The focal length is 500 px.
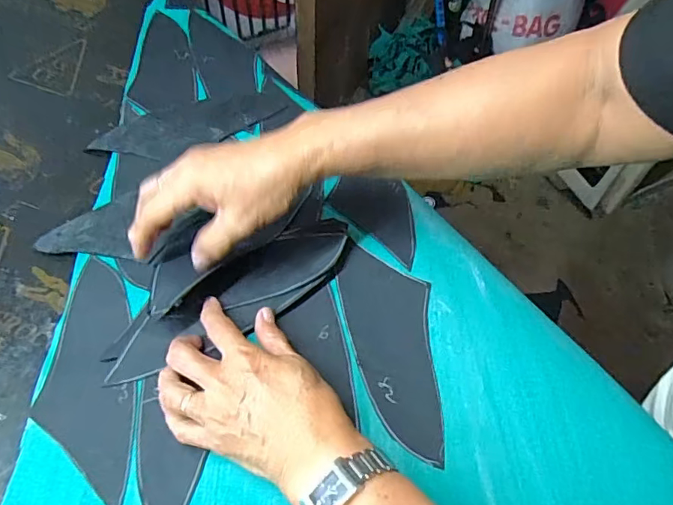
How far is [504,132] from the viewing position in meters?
0.330

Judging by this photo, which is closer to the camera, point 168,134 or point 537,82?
point 537,82

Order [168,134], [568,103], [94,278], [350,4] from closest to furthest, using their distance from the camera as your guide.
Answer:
[568,103] < [94,278] < [168,134] < [350,4]

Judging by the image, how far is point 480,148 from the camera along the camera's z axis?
0.336 m

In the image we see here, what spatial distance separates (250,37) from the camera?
183.7 centimetres

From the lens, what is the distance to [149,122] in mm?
507

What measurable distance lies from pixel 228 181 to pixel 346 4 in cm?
174.2

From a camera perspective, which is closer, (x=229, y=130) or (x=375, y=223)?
(x=375, y=223)

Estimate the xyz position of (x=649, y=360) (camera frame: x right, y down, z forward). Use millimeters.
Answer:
(741, 256, 1190)

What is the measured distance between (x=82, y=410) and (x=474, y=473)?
28.6 centimetres

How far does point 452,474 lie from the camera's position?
0.351 m

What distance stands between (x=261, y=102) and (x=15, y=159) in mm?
250

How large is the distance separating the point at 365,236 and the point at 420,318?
0.088m

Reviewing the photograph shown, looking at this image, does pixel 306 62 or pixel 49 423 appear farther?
pixel 306 62

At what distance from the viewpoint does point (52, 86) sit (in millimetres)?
555

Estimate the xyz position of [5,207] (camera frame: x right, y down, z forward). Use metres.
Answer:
(-0.308, -0.042, 0.468)

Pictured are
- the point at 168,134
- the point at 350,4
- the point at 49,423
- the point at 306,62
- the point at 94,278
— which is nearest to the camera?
the point at 49,423

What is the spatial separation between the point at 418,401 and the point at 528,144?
0.200 meters

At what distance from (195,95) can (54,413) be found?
33.2 centimetres

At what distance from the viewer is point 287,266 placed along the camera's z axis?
42.6 centimetres

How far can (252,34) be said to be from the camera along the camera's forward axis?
1836 millimetres

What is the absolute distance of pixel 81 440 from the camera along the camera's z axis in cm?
35.7

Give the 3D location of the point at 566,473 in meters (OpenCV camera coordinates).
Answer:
(0.161, 0.155, 0.353)
